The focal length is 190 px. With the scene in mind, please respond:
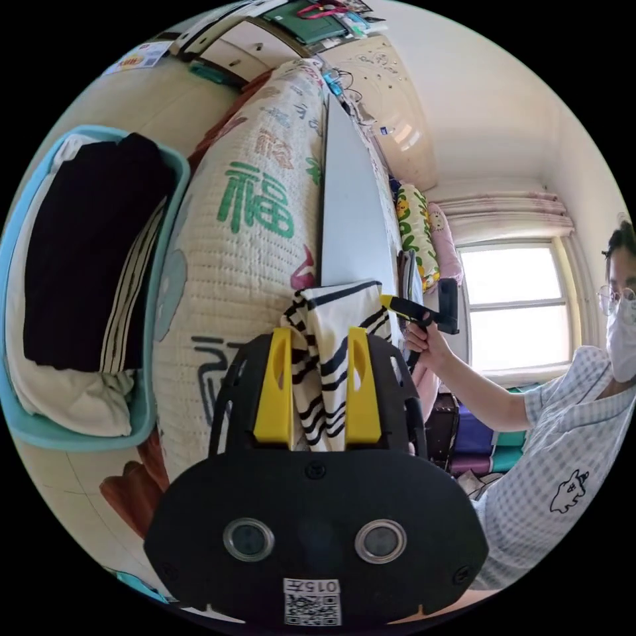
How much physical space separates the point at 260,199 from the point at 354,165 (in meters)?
0.504

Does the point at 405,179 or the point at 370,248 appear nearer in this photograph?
the point at 370,248

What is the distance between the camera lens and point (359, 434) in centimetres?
6.2

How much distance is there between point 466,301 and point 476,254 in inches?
27.35

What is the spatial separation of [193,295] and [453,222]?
2.428 meters

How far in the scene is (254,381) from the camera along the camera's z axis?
3.15 inches

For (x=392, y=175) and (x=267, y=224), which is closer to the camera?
(x=267, y=224)

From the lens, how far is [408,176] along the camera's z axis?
5.331 feet

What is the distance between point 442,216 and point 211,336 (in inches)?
80.58

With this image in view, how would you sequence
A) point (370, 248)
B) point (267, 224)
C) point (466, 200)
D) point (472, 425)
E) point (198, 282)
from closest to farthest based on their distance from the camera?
point (198, 282) → point (267, 224) → point (370, 248) → point (472, 425) → point (466, 200)

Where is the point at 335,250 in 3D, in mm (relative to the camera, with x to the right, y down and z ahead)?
(21, -115, 274)

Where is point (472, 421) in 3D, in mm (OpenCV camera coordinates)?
(1135, 730, 1001)

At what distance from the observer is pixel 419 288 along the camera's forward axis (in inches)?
38.53

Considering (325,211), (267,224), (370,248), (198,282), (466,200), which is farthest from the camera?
(466,200)

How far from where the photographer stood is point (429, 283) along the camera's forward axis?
1476mm

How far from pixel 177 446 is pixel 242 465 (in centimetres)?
13.8

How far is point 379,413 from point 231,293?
142 millimetres

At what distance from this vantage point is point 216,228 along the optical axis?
0.145 meters

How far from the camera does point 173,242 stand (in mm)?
142

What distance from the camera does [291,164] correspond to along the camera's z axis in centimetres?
22.9

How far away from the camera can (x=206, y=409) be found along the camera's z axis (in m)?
0.123

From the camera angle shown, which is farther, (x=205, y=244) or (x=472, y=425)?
(x=472, y=425)

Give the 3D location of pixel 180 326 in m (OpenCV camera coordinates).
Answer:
(-0.115, 0.001, 0.125)
